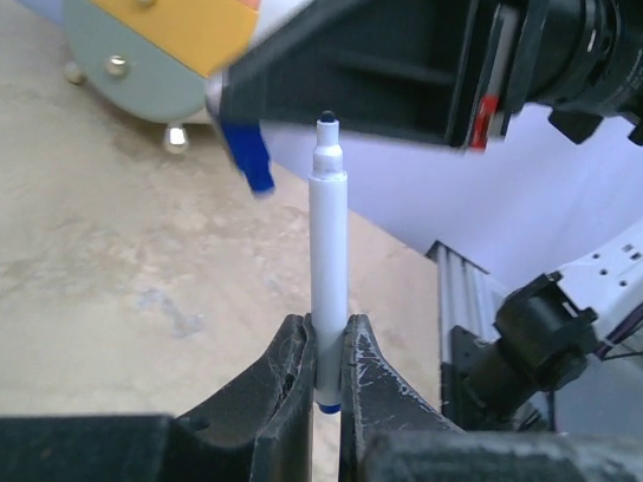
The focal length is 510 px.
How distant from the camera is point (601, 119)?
0.838 feet

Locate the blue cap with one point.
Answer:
[248,155]

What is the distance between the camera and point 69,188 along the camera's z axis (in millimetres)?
463

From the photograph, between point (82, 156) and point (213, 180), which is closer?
point (82, 156)

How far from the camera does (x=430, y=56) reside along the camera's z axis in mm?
177

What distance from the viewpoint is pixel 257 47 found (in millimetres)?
164

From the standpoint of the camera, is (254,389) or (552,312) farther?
(552,312)

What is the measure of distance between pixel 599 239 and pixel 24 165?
2.383 feet

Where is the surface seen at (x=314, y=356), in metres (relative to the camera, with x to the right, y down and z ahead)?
(-0.001, 0.027, 0.118)

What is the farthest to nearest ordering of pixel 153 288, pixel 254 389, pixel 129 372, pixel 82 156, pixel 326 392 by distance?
pixel 82 156 → pixel 153 288 → pixel 129 372 → pixel 326 392 → pixel 254 389

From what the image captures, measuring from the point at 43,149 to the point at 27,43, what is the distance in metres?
0.213

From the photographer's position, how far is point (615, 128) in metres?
0.649

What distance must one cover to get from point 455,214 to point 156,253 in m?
0.459

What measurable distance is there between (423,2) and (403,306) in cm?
46.2

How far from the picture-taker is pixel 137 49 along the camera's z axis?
1.734 feet

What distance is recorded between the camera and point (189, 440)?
4.0cm

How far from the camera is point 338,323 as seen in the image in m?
0.128

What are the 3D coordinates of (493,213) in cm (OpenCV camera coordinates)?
(25.7, -4.1, 74.1)
